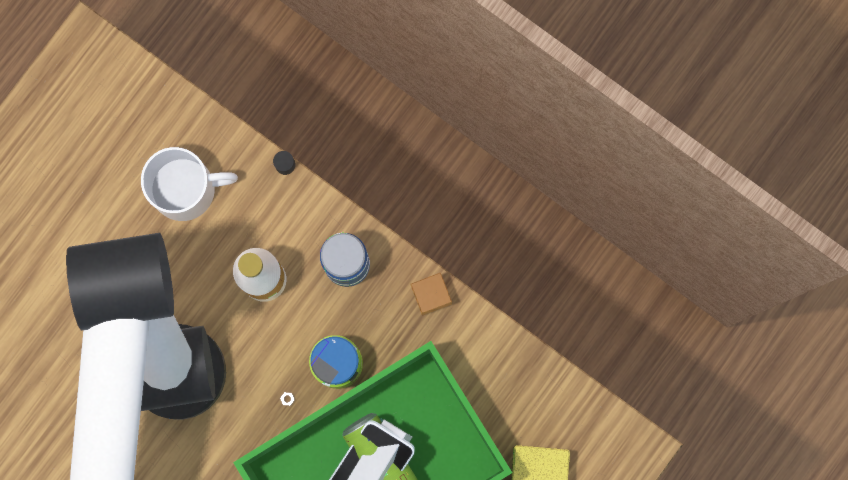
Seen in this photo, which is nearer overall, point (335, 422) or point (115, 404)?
point (115, 404)

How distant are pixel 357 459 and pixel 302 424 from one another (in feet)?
0.290

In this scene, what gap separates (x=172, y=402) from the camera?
2.792 m

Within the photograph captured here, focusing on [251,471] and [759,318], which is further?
[759,318]

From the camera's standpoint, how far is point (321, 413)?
280.7 cm

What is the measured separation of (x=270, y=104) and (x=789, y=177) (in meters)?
0.899

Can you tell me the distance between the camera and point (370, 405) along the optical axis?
2924 millimetres

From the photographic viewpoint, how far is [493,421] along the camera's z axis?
2.925 m

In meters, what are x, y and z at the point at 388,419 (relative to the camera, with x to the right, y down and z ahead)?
(-0.048, 0.242, 2.922)

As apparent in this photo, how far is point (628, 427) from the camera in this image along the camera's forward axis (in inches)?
115.07

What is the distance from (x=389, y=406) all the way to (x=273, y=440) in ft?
0.636

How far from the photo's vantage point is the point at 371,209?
12.190 ft

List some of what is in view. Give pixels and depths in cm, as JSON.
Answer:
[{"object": "cylinder", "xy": [284, 162], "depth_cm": 292.2}, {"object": "mug", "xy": [180, 183], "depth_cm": 295.5}]

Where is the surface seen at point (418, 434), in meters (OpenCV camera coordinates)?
(-0.007, 0.262, 2.920)

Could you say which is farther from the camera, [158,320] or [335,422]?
[335,422]

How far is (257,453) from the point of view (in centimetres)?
280.2

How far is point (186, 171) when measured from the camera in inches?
116.38

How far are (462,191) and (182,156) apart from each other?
0.882 metres
